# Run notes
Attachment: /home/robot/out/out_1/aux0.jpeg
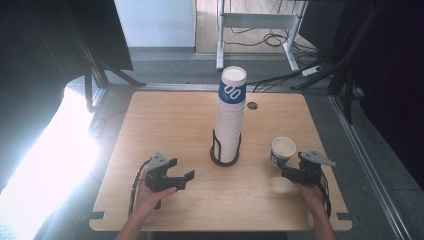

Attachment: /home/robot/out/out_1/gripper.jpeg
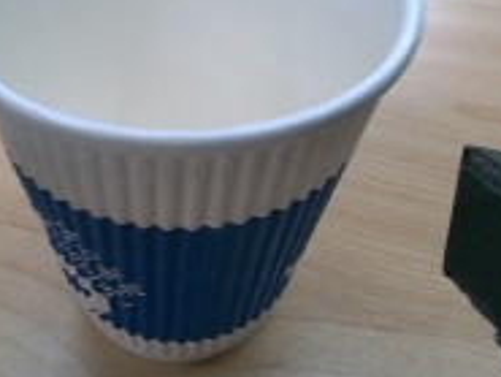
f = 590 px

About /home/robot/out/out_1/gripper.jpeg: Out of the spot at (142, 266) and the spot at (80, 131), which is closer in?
spot at (80, 131)

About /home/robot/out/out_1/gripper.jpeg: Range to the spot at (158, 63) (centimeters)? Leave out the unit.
14.5

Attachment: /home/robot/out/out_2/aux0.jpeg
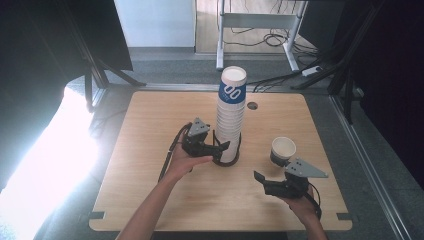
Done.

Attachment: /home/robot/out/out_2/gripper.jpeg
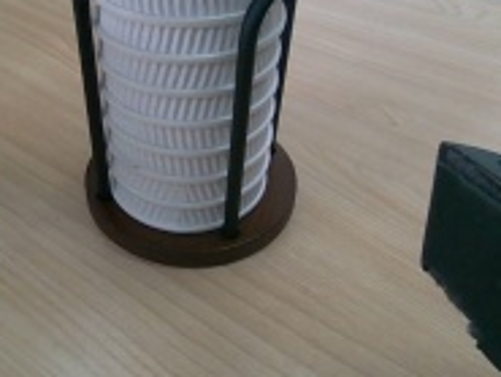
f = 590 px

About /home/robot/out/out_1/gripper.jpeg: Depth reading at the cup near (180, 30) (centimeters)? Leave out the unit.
14.1

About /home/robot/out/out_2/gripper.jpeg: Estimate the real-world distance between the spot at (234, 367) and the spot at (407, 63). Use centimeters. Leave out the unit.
26.3

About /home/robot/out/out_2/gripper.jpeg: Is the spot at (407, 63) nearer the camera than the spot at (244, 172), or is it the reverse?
spot at (244, 172)

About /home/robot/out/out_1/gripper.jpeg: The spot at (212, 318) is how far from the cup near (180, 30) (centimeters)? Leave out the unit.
6.8

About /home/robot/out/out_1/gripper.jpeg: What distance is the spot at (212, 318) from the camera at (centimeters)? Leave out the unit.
12.5

